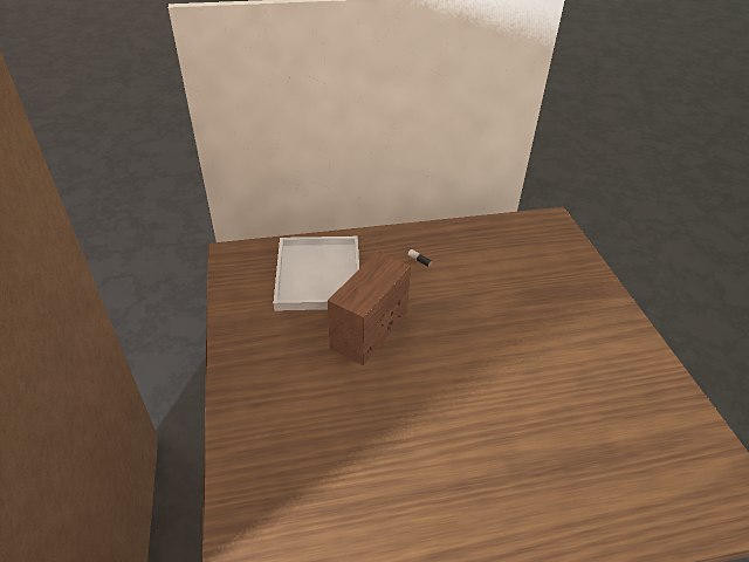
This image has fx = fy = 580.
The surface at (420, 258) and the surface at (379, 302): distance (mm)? about 252mm
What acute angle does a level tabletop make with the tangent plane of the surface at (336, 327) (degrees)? about 90°
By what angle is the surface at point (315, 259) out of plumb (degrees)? about 90°
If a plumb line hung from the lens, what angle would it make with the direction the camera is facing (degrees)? about 48°
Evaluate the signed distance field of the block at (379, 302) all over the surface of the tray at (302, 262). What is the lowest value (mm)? about 8mm
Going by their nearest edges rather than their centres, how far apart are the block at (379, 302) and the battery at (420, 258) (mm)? about 127mm
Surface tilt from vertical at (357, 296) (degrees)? about 90°
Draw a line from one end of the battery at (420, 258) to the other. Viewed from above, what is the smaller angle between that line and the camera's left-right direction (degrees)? about 42°
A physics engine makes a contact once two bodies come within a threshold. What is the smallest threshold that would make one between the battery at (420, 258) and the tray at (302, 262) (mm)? about 97mm
